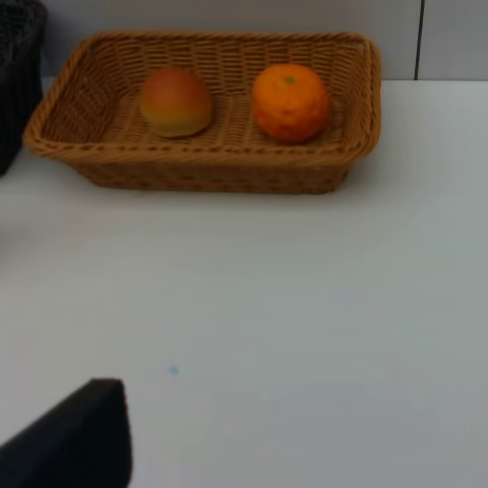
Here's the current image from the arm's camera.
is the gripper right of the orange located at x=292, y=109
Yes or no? Yes
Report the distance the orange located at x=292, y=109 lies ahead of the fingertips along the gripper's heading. Looks like 44.5 centimeters.
